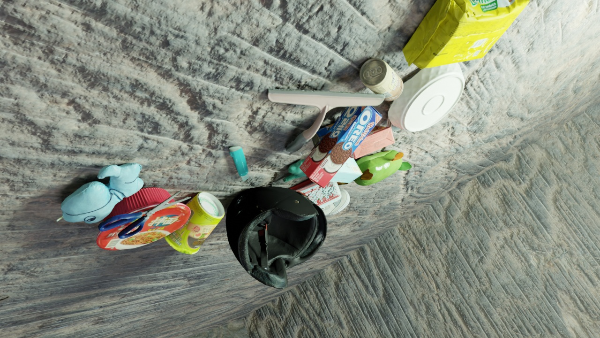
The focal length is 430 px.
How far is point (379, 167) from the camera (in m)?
1.284
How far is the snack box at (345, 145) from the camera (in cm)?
95.0
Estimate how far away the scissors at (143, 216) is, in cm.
80.7
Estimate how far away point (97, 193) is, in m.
0.745
